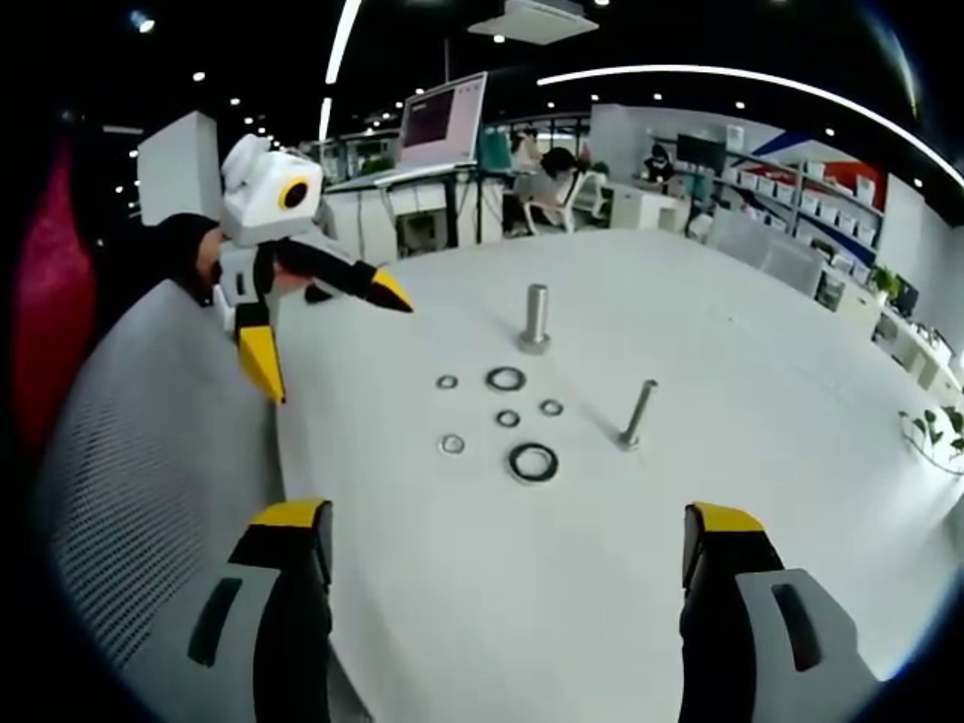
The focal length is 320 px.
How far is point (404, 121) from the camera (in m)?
0.786
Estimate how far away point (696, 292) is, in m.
0.483
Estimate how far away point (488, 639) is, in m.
0.117
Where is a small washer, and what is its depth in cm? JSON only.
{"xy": [517, 377], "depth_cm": 28.7}
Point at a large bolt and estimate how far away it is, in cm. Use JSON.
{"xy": [533, 339], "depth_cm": 31.7}
